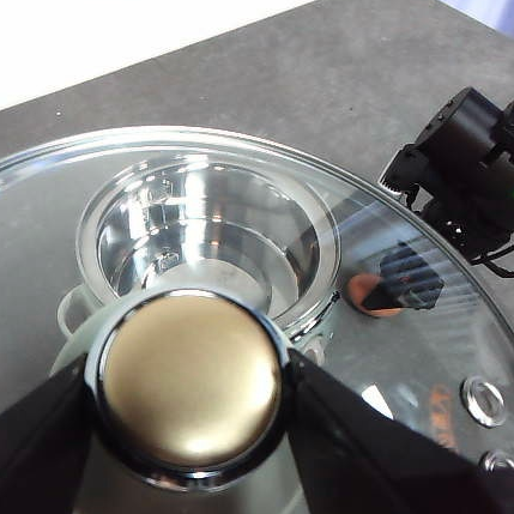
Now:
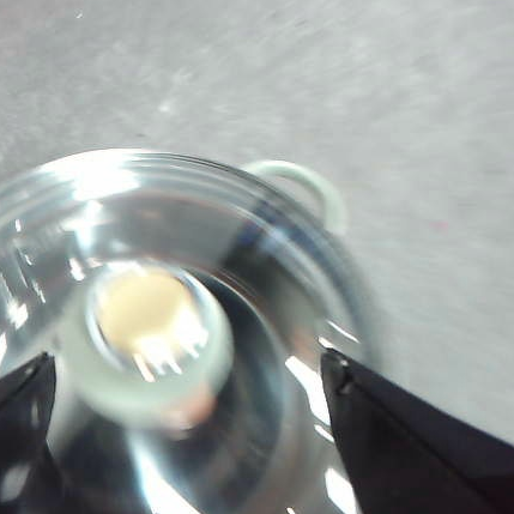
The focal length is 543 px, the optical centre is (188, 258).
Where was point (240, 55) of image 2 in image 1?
[305, 124]
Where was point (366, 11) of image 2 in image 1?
[401, 104]
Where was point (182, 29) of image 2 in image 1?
[268, 107]
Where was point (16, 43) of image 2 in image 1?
[161, 110]
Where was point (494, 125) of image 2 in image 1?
hidden
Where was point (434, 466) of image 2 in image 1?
on the gripper
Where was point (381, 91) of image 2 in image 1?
hidden
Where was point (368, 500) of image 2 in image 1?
on the gripper
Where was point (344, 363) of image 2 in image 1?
on the gripper
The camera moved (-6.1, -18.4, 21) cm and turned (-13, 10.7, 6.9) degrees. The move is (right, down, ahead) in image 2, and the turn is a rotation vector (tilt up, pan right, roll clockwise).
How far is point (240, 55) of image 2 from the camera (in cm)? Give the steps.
Match in image 1: (305, 124)
Lens distortion: small
With the camera's turn undone = (305, 124) rotated by (13, -10.7, -6.9) degrees = (182, -21)
Parallax in y = -21 - 55 = -76 px
Pixels from centre = -21 - 258 = -279 px
Depth = (focal length * move down - pixels from centre * move ahead) / parallax = (543 * (-18.4) - (-279) * 21) / (-76) = (-9991.2 - (-5859)) / (-76) = -4132.2 / (-76) = 54.4 cm
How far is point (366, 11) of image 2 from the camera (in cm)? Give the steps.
Match in image 1: (401, 104)
Lens distortion: small
With the camera's turn undone = (401, 104) rotated by (13, -10.7, -6.9) degrees = (278, -49)
Parallax in x = 278 - 366 = -88 px
Pixels from centre = 278 - 188 = 90 px
Depth = (focal length * move right - pixels from centre * move ahead) / parallax = (543 * (-6.1) - 90 * 21) / (-88) = (-3312.3 - 1890) / (-88) = -5202.3 / (-88) = 59.1 cm
